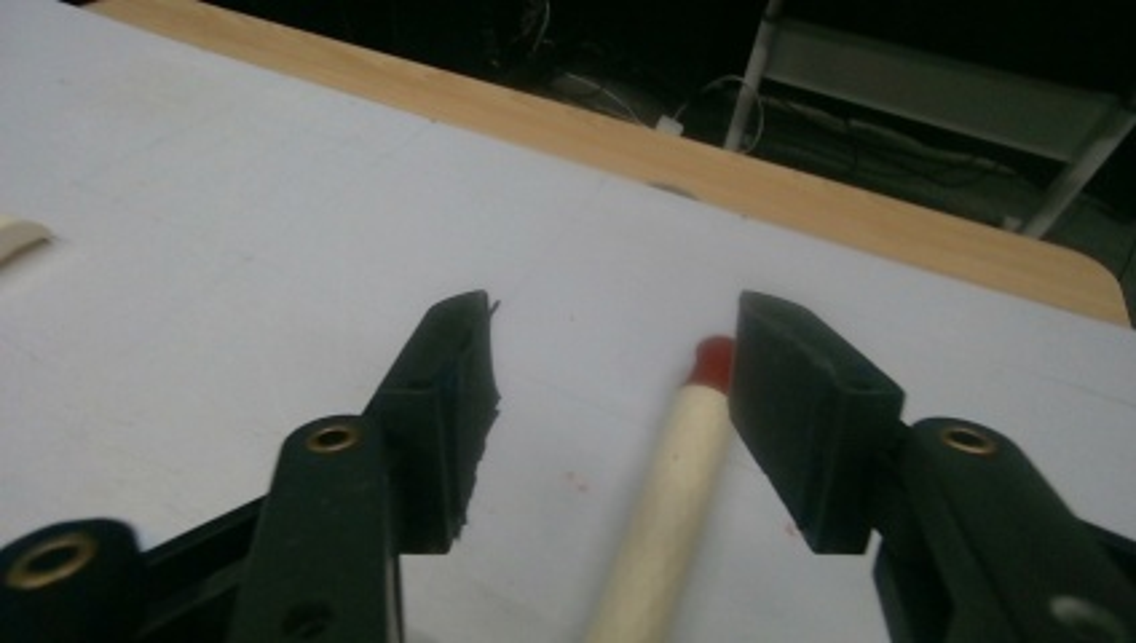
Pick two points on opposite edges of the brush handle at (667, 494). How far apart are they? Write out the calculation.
Actual span ~ 2.1 cm
Opposite edges: (645, 486), (708, 509)
Span in the image = sqrt((708 - 645)**2 + (509 - 486)**2) = 67 px
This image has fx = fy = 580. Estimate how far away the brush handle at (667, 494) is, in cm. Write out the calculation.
Depth = focal length * actual span / span in the image = 580 * 2.1 / 67 = 18.2 cm
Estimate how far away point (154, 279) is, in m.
0.26
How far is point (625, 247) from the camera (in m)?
0.29
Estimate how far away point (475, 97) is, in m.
0.42
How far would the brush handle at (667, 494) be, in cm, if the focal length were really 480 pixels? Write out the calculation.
Depth = focal length * actual span / span in the image = 480 * 2.1 / 67 = 15.0 cm
